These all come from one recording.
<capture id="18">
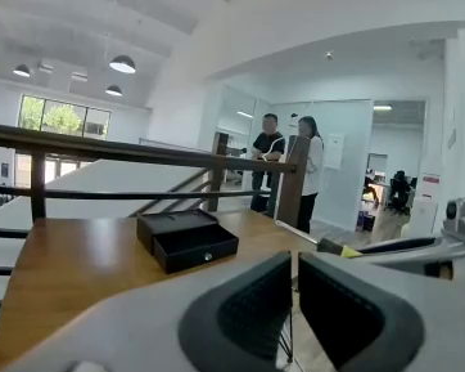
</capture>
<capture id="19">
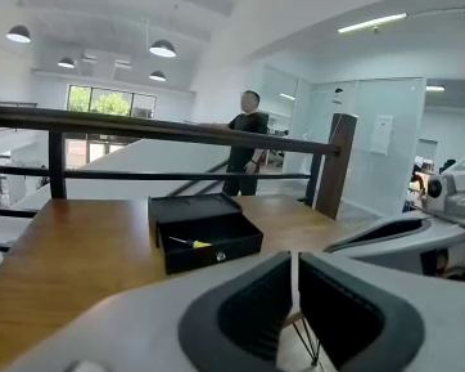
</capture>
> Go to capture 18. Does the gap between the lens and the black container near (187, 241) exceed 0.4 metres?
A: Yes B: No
A
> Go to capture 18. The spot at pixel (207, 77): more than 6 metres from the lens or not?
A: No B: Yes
A
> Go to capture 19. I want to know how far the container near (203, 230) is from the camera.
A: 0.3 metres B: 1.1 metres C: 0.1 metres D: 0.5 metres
D
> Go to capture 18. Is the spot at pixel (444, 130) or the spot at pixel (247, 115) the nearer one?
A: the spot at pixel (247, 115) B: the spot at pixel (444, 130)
B
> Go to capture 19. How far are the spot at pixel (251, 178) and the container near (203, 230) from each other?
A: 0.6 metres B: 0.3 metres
A
